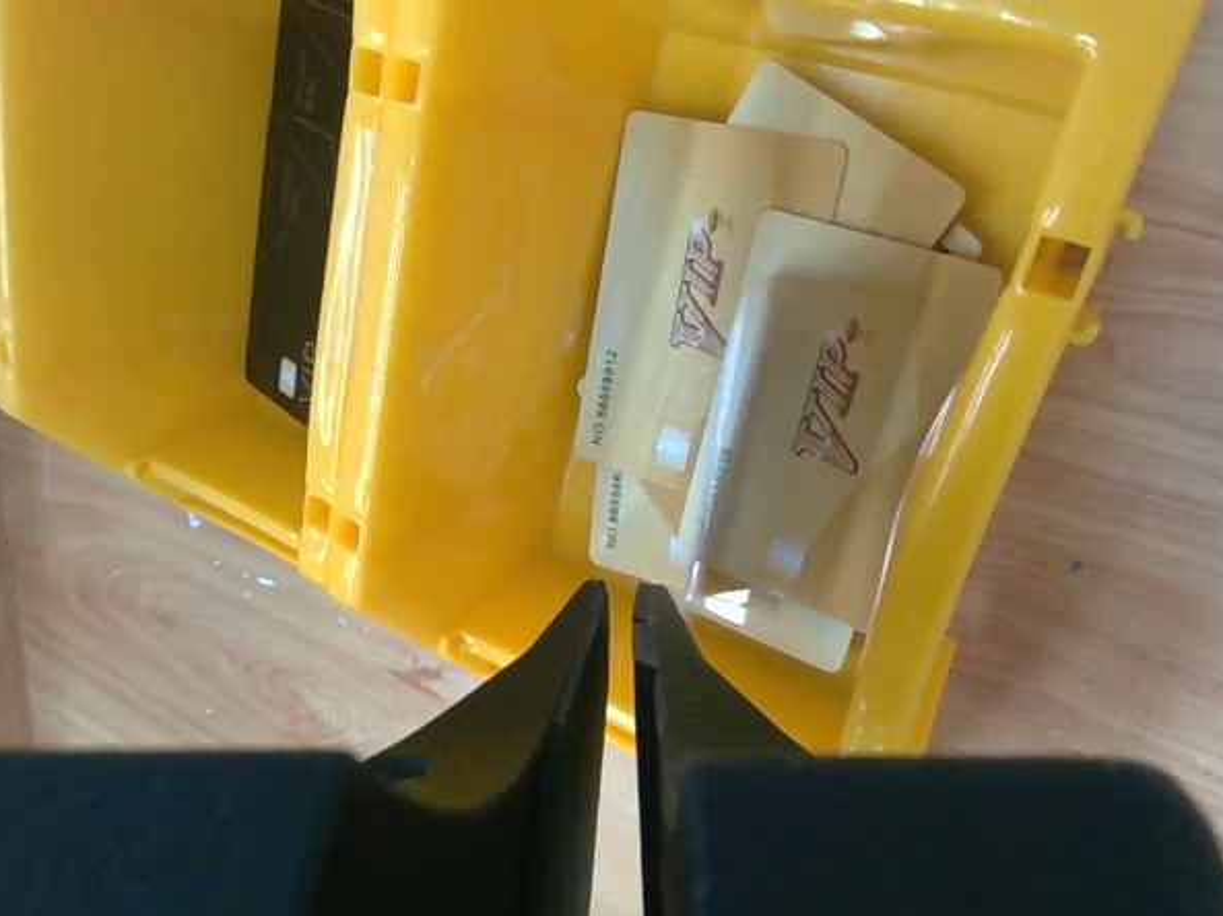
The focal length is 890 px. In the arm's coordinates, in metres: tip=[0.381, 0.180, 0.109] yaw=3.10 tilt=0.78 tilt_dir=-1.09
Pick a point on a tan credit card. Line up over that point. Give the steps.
Tan credit card: at (708, 174)
Where the gripper would land: (767, 516)
Offset right in the image ≈ -0.014 m
Offset up in the image ≈ 0.078 m
Image right, in the arm's axes = (cos(yaw), sin(yaw)) = (cos(3.10), sin(3.10)) = (-0.999, 0.042)
Image up, in the arm's axes = (-sin(yaw), cos(yaw)) = (-0.042, -0.999)
Move = offset right * image right + offset up * image up = -0.014 * (-0.999, 0.042) + 0.078 * (-0.042, -0.999) = (0.011, -0.079) m
Goal = tip + move = (0.381, 0.180) + (0.011, -0.079) = (0.392, 0.101) m
Distance to move = sqrt(0.011^2 + (-0.079)^2) = 0.080 m
Already lined up (within 0.02 m)? 0.080 >= 0.02, so no
